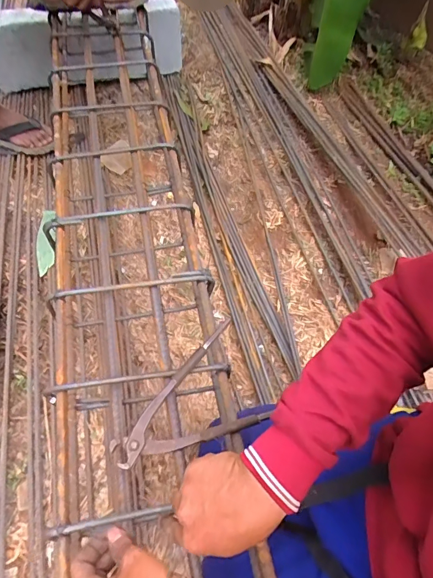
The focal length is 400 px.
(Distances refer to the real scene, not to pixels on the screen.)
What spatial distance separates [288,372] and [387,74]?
2.930ft

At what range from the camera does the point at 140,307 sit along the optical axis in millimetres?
937

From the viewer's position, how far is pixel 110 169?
1070 millimetres

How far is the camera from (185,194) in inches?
42.71

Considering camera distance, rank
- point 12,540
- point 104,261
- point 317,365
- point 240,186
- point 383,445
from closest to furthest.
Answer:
point 317,365 → point 383,445 → point 12,540 → point 104,261 → point 240,186

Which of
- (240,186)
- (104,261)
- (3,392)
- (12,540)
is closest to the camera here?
(12,540)

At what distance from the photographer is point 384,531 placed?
0.445m

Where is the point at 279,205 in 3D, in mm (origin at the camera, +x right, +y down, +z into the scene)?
(163, -218, 1041)

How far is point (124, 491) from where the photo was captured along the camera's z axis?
0.457 meters

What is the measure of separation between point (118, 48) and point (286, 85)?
1.515 ft

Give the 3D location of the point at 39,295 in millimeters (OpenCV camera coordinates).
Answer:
(-409, 16, 925)

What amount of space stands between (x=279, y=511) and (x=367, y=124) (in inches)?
41.96

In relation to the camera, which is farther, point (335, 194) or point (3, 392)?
point (335, 194)

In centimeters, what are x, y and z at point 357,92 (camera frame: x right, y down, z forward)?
(39.9, -55.4, 112.7)

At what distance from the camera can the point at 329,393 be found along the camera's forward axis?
0.365 m

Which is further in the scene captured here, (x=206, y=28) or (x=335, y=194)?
(x=206, y=28)

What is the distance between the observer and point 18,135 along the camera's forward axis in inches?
41.22

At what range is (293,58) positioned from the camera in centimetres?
105.4

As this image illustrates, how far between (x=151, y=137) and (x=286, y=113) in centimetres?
38.7

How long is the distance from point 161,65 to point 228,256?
2.158ft

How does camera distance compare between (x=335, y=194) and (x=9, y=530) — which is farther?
(x=335, y=194)

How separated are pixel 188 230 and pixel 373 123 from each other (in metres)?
0.778

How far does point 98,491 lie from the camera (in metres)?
0.711
